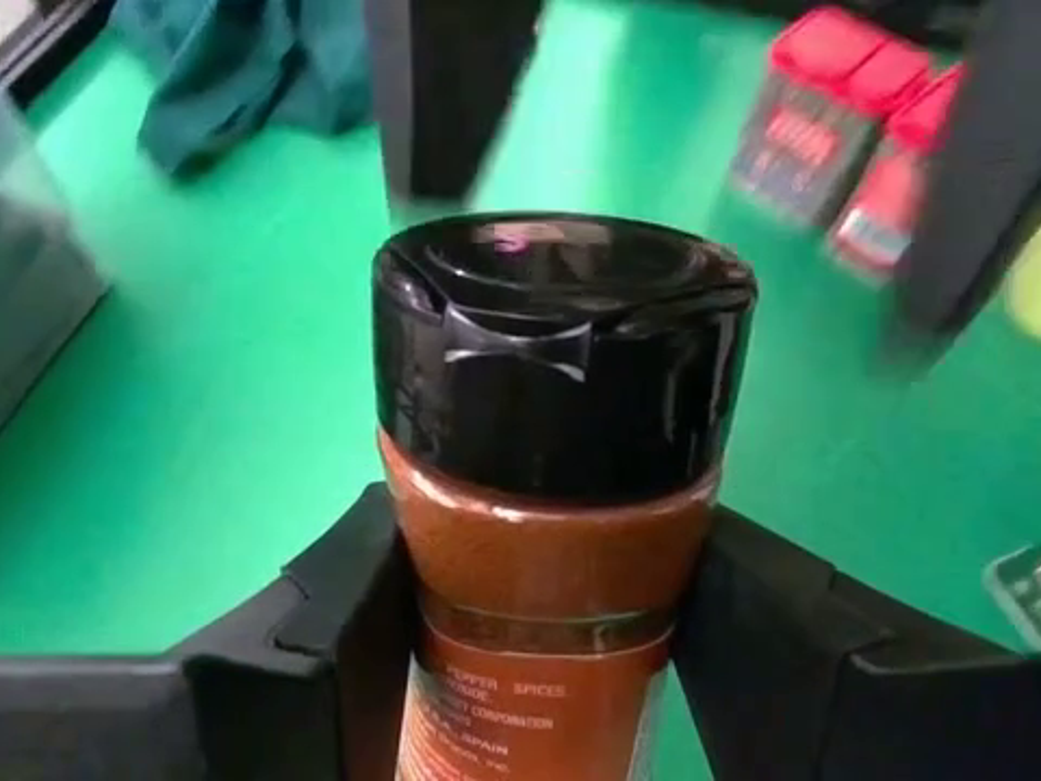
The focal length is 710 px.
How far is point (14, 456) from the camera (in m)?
0.333
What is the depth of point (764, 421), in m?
0.326
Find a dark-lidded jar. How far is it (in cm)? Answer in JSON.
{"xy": [562, 317], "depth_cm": 6.5}
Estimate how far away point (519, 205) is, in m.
0.398
